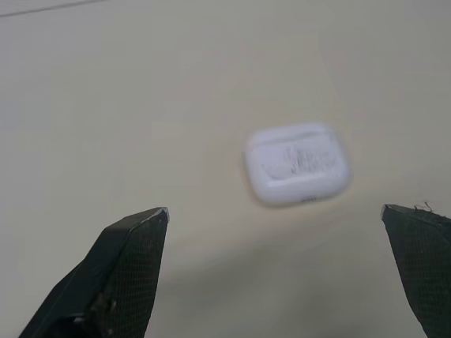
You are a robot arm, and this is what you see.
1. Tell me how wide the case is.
approximately 5.4cm
